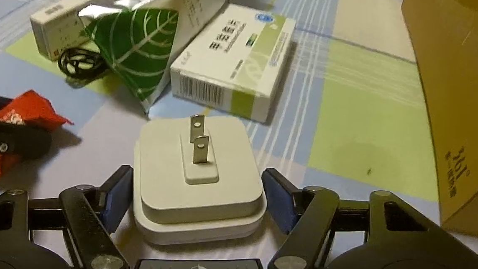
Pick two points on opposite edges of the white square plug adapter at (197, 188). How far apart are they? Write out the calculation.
Real size ~ 5.3 cm
Edge pixels: (191, 117), (203, 241)
Size in pixels = sqrt((203 - 191)**2 + (241 - 117)**2) = 125 px
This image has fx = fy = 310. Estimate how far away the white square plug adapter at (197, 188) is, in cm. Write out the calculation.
Distance = focal length * real size / size in pixels = 310 * 5.3 / 125 = 13.1 cm
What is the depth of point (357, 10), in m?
0.345
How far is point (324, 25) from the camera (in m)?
0.314
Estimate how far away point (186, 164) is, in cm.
12.7
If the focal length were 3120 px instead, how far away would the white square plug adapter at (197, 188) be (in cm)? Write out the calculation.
Distance = focal length * real size / size in pixels = 3120 * 5.3 / 125 = 132.3 cm
